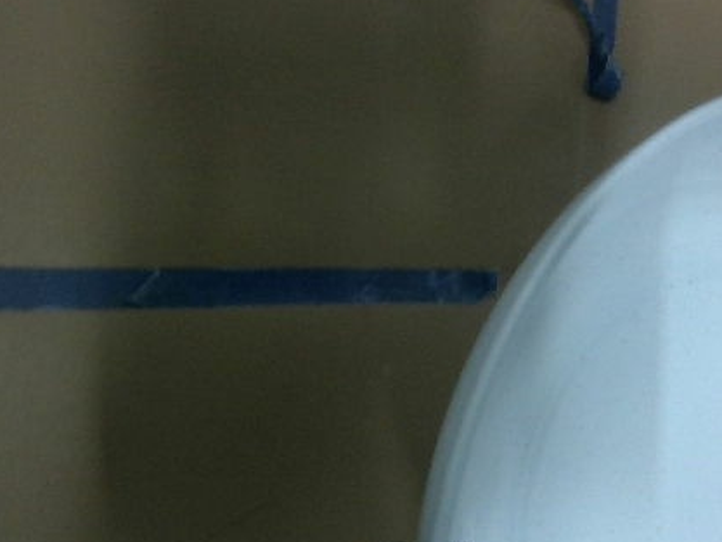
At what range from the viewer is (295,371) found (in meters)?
0.220

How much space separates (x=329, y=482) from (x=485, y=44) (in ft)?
0.442

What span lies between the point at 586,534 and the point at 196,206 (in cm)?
12.7

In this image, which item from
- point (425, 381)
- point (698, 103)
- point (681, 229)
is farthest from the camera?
point (698, 103)

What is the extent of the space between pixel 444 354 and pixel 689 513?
0.259ft

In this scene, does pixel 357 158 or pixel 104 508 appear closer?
pixel 104 508

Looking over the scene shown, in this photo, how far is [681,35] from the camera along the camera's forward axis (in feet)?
0.882

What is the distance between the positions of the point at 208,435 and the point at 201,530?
0.086 ft

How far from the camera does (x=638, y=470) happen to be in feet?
0.658

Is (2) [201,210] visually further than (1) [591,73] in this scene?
No

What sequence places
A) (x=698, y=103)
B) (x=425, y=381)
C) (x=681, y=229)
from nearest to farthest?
(x=681, y=229) → (x=425, y=381) → (x=698, y=103)

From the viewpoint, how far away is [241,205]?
0.211 metres

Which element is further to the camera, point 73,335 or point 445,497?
point 73,335

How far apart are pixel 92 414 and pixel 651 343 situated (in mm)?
140

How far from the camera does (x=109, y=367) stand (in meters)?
0.200

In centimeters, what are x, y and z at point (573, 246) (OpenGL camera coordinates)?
(4.8, 0.5, -18.3)

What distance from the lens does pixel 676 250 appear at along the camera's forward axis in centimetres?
19.5

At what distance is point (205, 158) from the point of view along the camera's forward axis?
0.206 m

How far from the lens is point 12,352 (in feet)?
0.625

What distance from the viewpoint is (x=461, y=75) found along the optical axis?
23.5 cm

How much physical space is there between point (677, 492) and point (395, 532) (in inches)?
3.18

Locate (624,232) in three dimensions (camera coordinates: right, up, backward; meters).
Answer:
(0.061, 0.009, -0.188)

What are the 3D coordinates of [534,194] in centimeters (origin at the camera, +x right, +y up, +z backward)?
(5.3, 2.3, -24.9)
